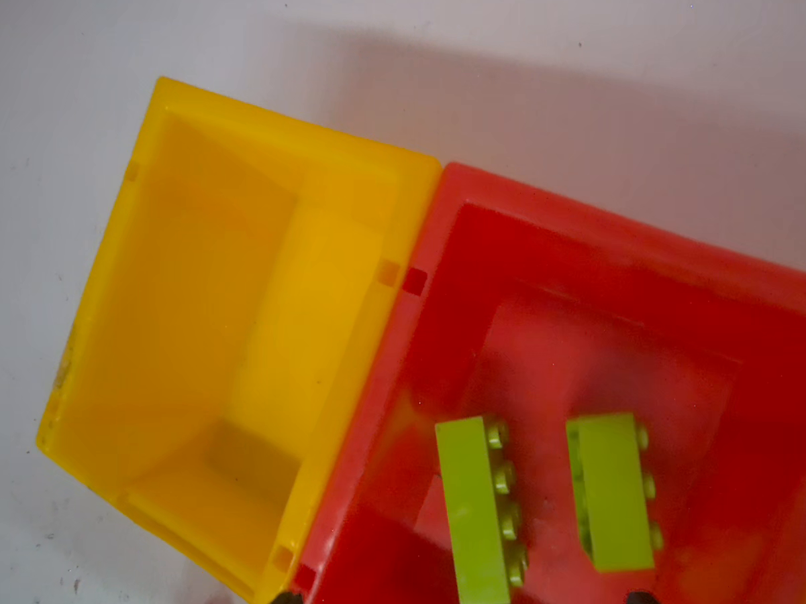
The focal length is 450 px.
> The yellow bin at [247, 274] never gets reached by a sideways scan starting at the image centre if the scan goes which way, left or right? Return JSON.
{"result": "right"}
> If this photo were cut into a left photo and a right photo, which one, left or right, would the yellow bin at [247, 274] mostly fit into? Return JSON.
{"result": "left"}
